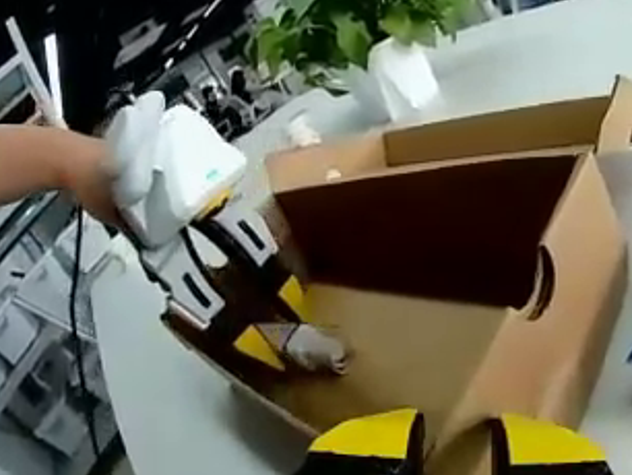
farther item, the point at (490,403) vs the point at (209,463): The point at (209,463).
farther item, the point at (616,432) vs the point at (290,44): The point at (290,44).
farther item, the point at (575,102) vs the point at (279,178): The point at (279,178).
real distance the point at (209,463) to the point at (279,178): 26 cm.
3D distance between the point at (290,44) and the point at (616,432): 66 cm.
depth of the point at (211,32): 587 cm.
